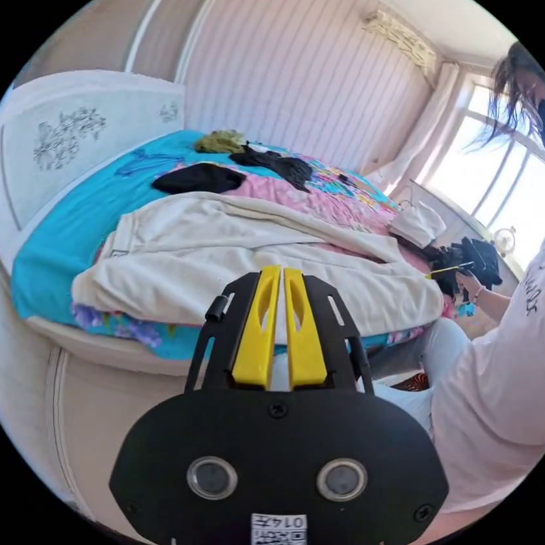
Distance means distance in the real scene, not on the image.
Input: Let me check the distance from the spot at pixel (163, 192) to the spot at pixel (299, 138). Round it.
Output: 180 centimeters
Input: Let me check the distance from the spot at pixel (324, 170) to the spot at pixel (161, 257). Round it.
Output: 167 centimeters
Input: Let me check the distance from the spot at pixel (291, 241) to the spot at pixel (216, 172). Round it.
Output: 53 centimeters
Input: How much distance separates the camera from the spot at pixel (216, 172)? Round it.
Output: 74 centimeters
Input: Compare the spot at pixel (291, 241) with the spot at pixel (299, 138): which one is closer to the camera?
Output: the spot at pixel (291, 241)
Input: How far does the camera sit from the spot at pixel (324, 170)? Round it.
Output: 153 centimeters
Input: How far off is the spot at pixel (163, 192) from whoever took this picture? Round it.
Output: 61 centimeters
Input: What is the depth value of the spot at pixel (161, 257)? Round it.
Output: 36 centimeters
